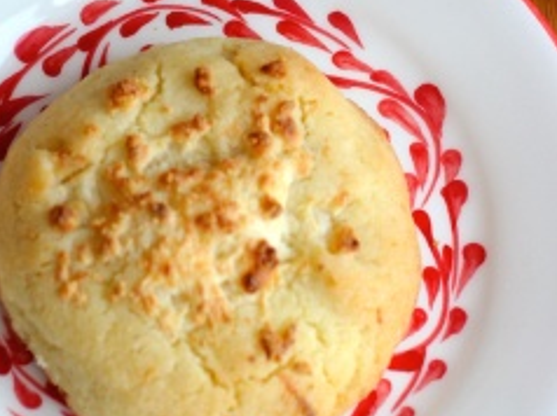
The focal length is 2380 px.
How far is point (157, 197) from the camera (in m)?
0.518
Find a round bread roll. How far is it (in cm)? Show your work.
Location: (207, 248)
Edge pixels: (10, 155), (399, 337)
Size in the image = sqrt((399 - 10)^2 + (337 - 155)^2) = 429 px
Physical size: about 9.4 cm
Distance from the camera = focal length * physical size / size in the image = 2380 * 9.4 / 429 = 52.1 cm
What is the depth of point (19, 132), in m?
0.546
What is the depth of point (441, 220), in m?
0.549
